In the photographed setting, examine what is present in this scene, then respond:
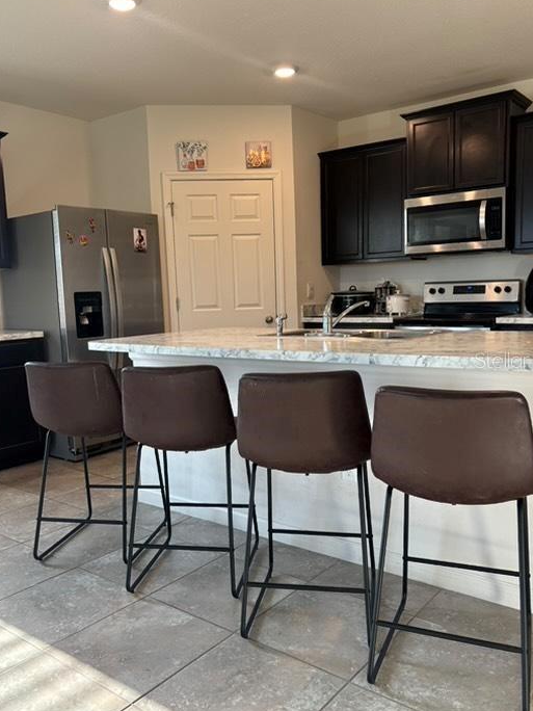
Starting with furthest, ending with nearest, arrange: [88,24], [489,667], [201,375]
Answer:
[88,24] > [201,375] > [489,667]

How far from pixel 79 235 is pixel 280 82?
183 cm

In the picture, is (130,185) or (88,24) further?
(130,185)

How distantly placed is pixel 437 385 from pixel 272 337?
92 centimetres

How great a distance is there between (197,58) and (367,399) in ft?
8.72

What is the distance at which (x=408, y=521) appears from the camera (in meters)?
2.32

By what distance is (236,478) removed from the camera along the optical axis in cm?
290

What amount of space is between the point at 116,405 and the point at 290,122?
3235mm

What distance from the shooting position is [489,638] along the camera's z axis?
6.44 ft

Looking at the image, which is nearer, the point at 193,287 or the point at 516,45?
the point at 516,45

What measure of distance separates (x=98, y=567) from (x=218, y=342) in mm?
1129

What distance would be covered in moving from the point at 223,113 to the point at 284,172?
67 cm

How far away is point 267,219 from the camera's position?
4943mm

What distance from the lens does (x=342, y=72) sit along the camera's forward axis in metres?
4.13

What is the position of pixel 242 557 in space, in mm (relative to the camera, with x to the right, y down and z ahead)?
(-107, 906, 2622)

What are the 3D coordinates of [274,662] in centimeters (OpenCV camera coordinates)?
(3, 99, 188)

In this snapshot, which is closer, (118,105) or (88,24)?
(88,24)

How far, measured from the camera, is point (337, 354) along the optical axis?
2.04m

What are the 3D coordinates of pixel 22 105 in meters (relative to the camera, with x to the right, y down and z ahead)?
(-1.93, -1.97, 4.64)

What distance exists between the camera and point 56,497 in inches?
137

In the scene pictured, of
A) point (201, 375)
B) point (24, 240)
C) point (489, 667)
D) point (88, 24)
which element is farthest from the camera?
point (24, 240)

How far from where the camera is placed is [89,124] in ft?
16.9

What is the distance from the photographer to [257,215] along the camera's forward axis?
4924 millimetres
